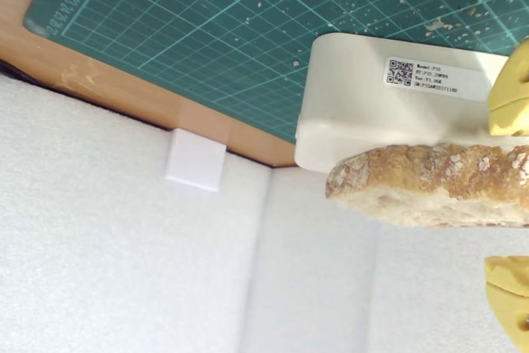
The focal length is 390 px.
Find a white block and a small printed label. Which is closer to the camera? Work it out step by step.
White block: pixel (197, 152), depth: about 55.4 cm
Small printed label: pixel (438, 78), depth: about 24.0 cm
Comparison: 24.0 < 55.4
Closer to the camera: small printed label
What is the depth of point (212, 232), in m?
0.581
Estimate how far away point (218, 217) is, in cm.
58.7
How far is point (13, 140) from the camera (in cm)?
42.3
